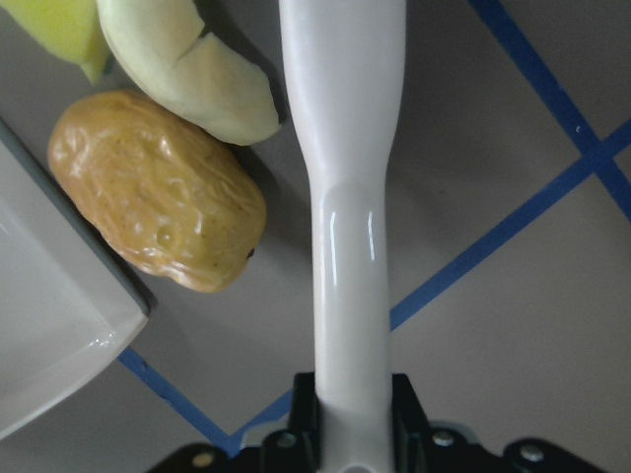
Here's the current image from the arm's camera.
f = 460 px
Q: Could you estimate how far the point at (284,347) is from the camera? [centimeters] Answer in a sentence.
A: The distance from the camera to the point at (284,347) is 23.5 centimeters.
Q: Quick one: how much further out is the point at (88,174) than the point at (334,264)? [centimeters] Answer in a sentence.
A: The depth of the point at (88,174) exceeds that of the point at (334,264) by 3.8 centimeters.
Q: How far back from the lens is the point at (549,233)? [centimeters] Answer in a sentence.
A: The distance from the camera to the point at (549,233) is 21.7 centimeters.
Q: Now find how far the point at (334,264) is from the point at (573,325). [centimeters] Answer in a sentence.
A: distance from the point at (573,325) to the point at (334,264) is roughly 16.1 centimeters
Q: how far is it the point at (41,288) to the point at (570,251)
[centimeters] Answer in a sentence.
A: The real-world distance between the point at (41,288) and the point at (570,251) is approximately 26.1 centimeters.
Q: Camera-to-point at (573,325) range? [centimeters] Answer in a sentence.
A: Measured from the camera, the point at (573,325) is 23.0 centimeters away.
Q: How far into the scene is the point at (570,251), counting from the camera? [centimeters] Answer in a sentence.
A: The camera is separated from the point at (570,251) by 22.0 centimeters.
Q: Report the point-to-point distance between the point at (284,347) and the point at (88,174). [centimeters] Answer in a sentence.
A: The point at (284,347) and the point at (88,174) are 12.4 centimeters apart.
